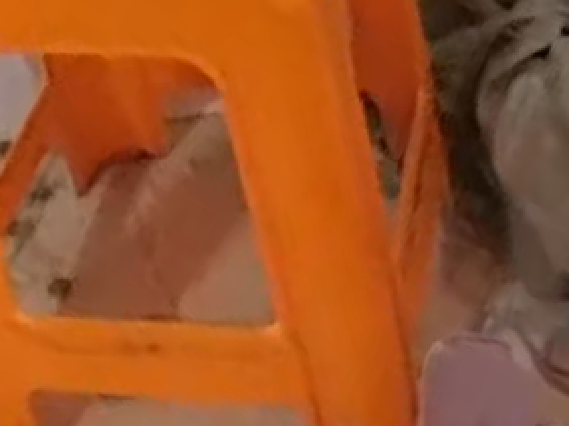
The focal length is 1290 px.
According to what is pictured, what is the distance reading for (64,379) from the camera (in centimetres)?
103.3

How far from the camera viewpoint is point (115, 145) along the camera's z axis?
1.387 meters

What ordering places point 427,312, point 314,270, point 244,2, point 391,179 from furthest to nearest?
1. point 391,179
2. point 427,312
3. point 314,270
4. point 244,2

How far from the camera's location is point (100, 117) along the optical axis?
4.475 ft

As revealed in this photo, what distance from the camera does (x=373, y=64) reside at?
1194 mm

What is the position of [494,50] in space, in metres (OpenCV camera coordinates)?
(0.208, -0.161, 1.266)

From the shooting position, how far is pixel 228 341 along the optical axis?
988mm

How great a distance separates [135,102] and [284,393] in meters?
0.462

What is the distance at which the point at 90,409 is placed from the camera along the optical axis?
1.131 metres

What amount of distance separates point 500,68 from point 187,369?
47.4 cm

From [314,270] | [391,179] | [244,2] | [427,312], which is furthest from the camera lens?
[391,179]

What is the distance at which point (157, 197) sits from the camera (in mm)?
1325

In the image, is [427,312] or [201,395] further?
[427,312]

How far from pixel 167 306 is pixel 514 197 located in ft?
1.145

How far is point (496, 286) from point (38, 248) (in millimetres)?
455

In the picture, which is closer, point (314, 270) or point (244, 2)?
point (244, 2)

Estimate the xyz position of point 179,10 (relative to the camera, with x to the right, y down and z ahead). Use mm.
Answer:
(-64, -123, 796)

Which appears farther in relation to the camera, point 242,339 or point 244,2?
point 242,339

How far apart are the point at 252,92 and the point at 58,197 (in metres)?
0.584

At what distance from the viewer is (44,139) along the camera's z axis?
1.372m

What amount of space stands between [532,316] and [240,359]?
12.29 inches

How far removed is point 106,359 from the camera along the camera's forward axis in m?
1.011

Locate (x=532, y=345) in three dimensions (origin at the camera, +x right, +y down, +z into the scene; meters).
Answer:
(0.221, 0.119, 1.145)
